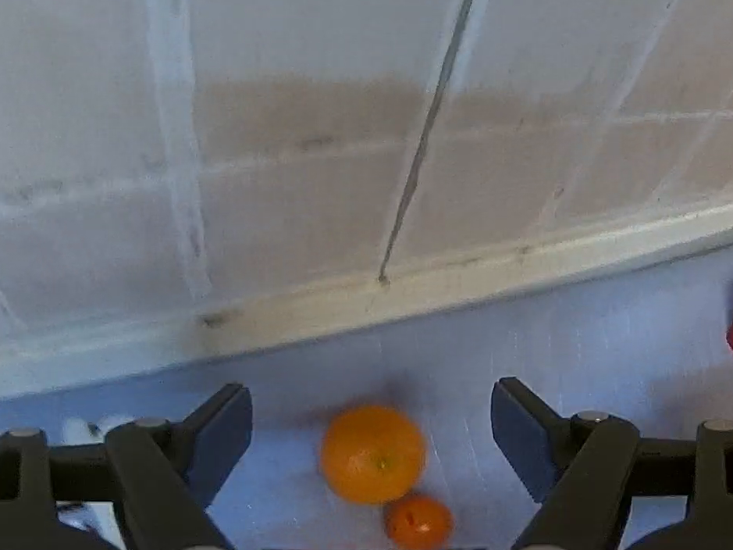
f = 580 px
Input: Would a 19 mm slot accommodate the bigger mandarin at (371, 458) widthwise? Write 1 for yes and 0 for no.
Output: 0
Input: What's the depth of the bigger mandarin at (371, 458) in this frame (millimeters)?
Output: Around 199 mm
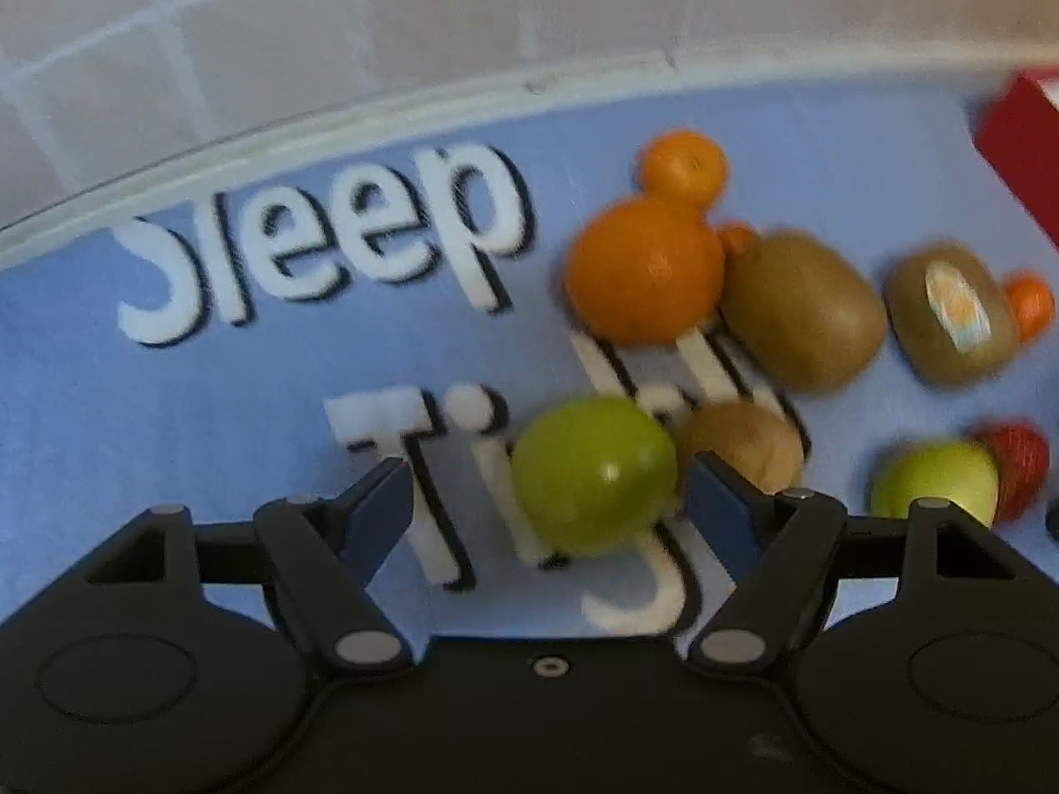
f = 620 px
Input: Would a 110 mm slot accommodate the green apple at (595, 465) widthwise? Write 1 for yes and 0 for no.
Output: 1
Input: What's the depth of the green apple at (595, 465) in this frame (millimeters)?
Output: Around 173 mm
